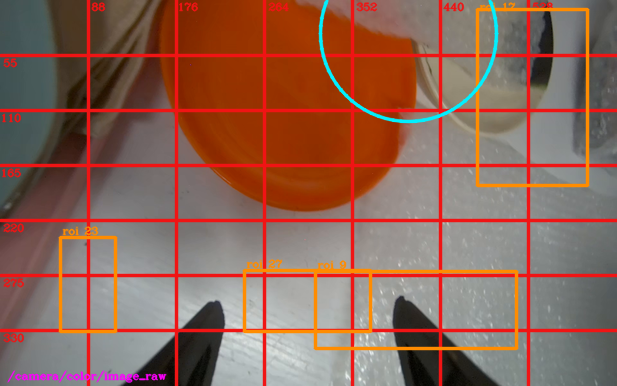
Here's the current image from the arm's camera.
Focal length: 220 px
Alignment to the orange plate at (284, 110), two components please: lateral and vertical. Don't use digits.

Left: fourteen millimetres; up: sixty-eight millimetres

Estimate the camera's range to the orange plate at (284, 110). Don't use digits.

One hundred thirty-six millimetres

